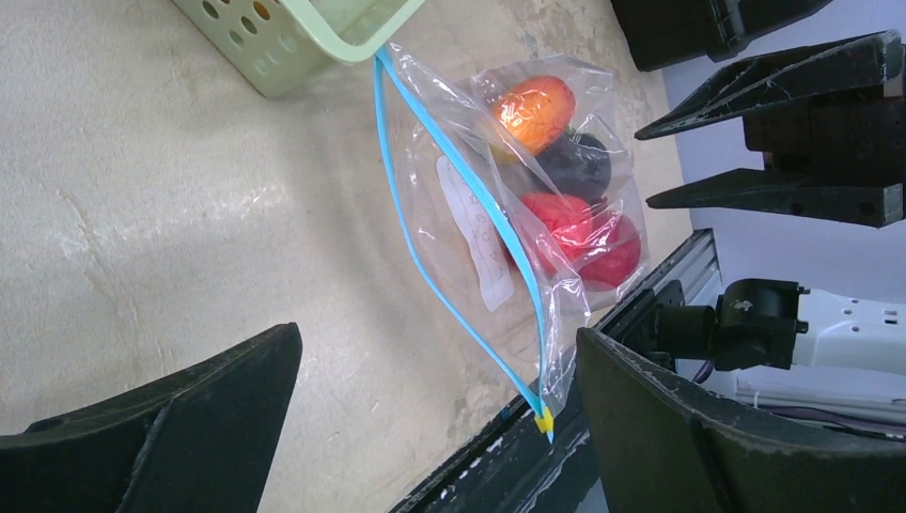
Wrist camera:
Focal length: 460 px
Which of the strip seen at (483, 250) or the zipper seen at (544, 420) survives longer if the picture is cropped upward from its bottom?
Answer: The strip
As seen from the camera, a string stretched from the zipper seen at (544, 420) to the gripper would run in which direction, left or right?
Answer: Left
